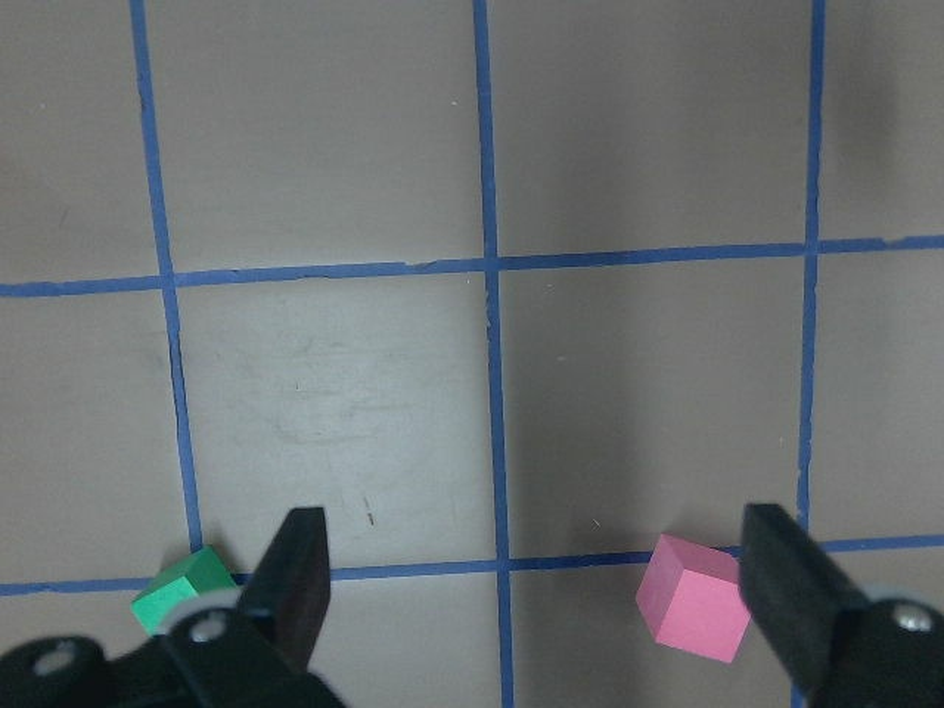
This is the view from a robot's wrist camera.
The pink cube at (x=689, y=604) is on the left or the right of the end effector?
Going by the photo, right.
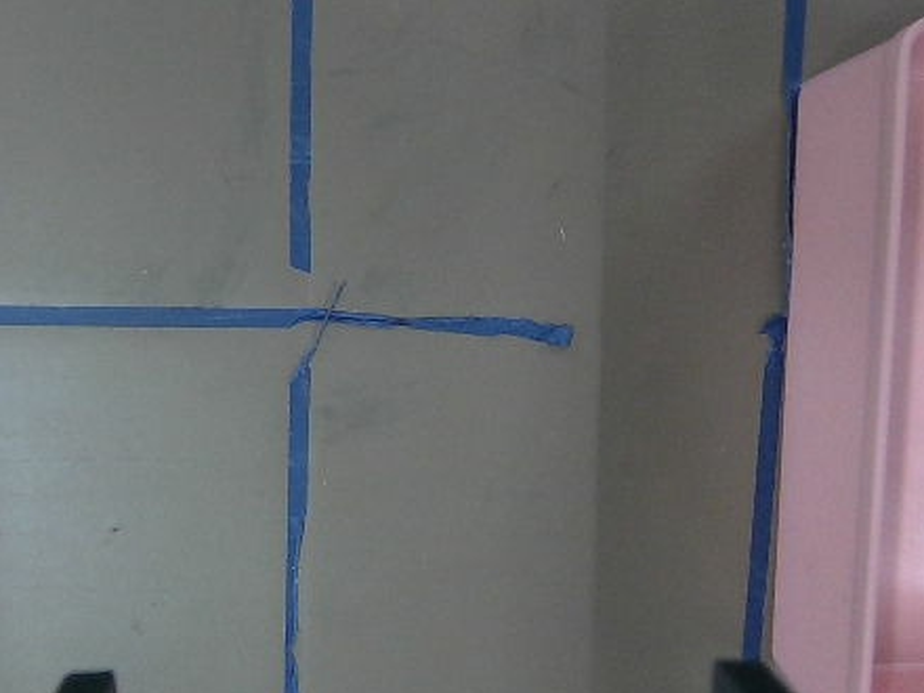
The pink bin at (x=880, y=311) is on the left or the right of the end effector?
Going by the photo, right.
